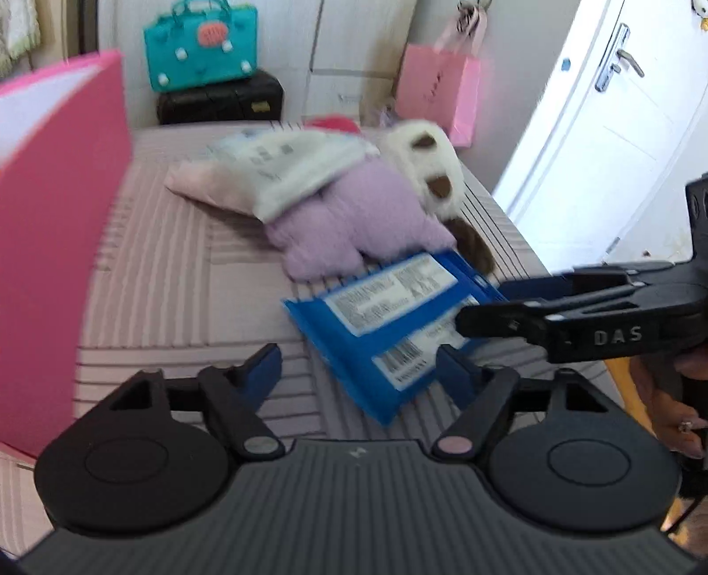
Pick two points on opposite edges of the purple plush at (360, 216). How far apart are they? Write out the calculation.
Physical span ≈ 10.2 cm
Opposite edges: (270, 241), (418, 201)
Apparent span = √((418 − 270)² + (241 − 201)²) = 153 px
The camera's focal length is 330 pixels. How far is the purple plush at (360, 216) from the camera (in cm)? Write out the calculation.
Distance = focal length × physical span ÷ apparent span = 330 × 10.2 ÷ 153 = 22.0 cm
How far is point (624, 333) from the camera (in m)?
0.094
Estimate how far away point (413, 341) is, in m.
0.174
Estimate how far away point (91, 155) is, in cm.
15.7
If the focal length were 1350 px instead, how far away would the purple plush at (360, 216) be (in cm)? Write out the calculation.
Distance = focal length × physical span ÷ apparent span = 1350 × 10.2 ÷ 153 = 90.0 cm
